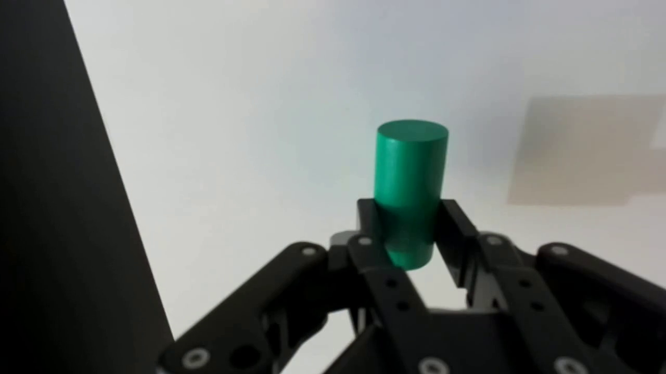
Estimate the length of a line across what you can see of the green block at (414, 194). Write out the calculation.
Physical span ≈ 2.7 cm
Opposite edges: (374, 190), (440, 198)
Span in pixels = √((440 − 374)² + (198 − 190)²) = 66 px
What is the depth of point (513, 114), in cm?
19.1
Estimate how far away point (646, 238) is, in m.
0.214
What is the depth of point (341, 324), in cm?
27.4
